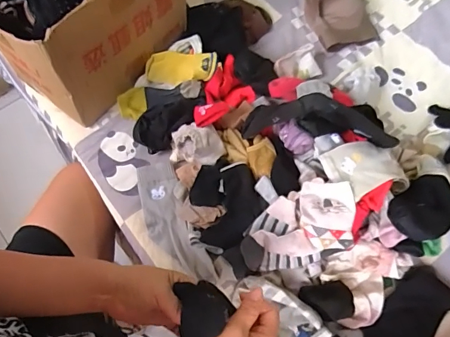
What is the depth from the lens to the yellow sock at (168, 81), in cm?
72.7
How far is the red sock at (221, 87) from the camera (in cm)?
70.3
